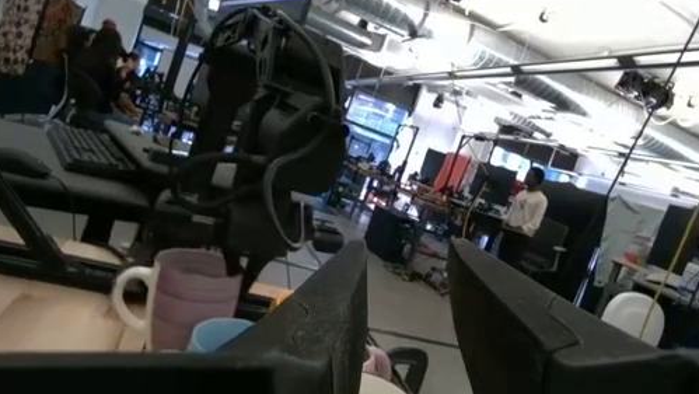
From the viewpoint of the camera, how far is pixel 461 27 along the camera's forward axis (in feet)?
15.847

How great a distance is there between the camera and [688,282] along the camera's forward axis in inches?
95.38

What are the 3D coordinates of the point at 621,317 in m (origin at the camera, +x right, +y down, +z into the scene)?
(1.382, 0.611, 2.249)

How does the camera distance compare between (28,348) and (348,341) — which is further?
(28,348)

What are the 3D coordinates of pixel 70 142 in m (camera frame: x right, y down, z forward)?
(-0.723, -0.143, 1.193)

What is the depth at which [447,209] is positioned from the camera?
4908mm

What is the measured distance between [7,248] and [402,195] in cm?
473.8

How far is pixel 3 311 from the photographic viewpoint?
57.7 cm

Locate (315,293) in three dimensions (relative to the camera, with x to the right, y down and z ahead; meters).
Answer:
(-0.006, 0.016, 0.077)

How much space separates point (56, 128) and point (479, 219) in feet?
13.721

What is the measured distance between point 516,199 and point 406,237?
1.234 meters

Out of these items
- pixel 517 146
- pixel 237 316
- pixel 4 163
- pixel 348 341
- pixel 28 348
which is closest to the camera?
pixel 348 341

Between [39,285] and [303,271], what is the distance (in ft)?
10.558

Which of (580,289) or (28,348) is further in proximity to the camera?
(580,289)

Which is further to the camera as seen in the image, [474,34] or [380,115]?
[380,115]

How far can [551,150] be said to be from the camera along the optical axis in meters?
5.086

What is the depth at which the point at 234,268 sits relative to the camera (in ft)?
1.547

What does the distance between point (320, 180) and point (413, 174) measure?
5.090 metres

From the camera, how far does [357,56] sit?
5636mm

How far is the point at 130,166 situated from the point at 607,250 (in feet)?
15.097

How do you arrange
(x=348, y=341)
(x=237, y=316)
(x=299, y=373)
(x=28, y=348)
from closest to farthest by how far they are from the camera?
(x=299, y=373) < (x=348, y=341) < (x=28, y=348) < (x=237, y=316)

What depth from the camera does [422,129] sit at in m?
5.500

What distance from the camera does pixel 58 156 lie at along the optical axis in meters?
1.089
